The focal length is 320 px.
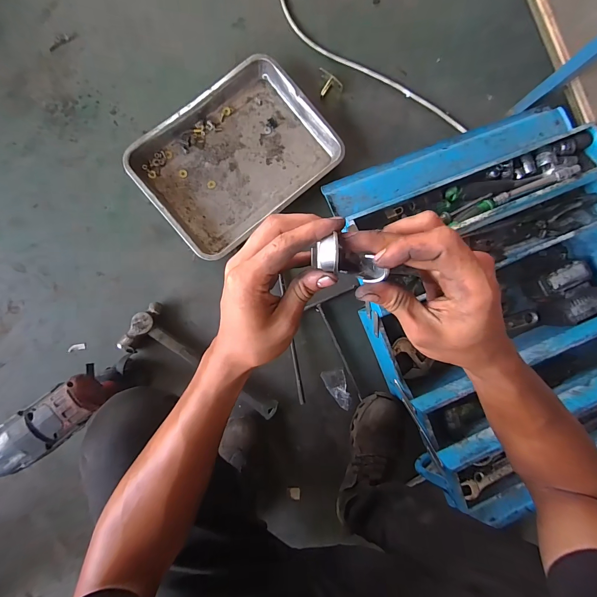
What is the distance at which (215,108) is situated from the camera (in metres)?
0.68

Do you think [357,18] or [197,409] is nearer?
[197,409]

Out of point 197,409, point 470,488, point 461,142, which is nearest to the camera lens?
point 197,409

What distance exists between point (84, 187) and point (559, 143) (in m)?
0.92

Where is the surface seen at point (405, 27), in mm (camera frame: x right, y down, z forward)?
(244, -617, 720)

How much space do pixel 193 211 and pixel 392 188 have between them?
0.41 m

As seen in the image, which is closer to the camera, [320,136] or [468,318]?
[468,318]

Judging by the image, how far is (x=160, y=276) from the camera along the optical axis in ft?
2.19

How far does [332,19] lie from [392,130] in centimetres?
29.5

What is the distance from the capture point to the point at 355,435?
65.5cm

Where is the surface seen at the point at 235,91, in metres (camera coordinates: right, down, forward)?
(-0.137, -0.451, 0.688)

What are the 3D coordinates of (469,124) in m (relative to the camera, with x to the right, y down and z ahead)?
(0.410, -0.417, 0.757)

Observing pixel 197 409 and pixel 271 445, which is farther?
pixel 271 445

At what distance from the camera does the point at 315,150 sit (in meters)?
0.70

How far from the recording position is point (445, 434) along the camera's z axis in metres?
0.57

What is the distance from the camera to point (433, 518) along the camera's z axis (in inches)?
16.91

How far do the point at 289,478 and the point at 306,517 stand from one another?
87 millimetres

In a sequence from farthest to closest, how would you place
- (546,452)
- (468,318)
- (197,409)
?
1. (546,452)
2. (197,409)
3. (468,318)

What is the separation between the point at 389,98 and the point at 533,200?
1.248ft

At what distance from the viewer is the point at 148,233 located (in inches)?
26.40

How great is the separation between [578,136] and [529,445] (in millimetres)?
613

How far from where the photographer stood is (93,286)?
0.65 m

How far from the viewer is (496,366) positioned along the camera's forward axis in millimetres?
247
